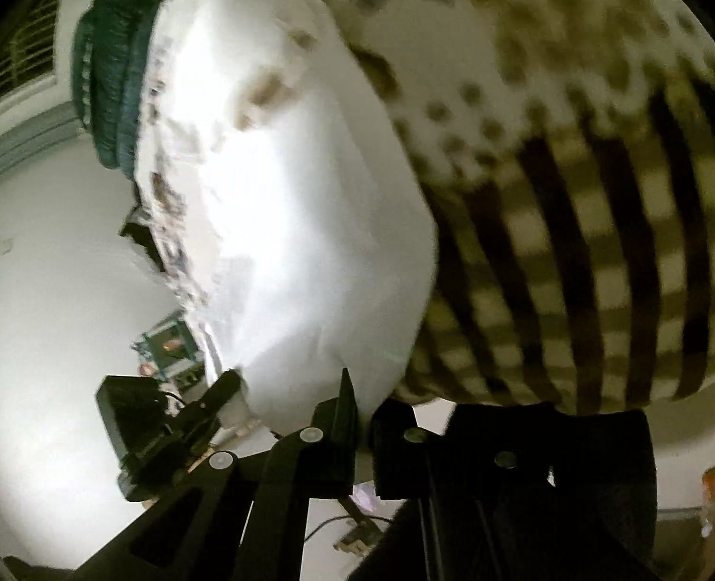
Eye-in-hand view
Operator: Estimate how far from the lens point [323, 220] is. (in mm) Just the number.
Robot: 102
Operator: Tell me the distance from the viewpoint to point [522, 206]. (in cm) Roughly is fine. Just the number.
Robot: 7
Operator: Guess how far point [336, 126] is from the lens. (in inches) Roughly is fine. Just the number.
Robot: 3
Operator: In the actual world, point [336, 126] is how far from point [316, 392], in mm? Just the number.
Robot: 103
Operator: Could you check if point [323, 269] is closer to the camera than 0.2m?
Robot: Yes
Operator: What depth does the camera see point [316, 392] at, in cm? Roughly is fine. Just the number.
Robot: 12
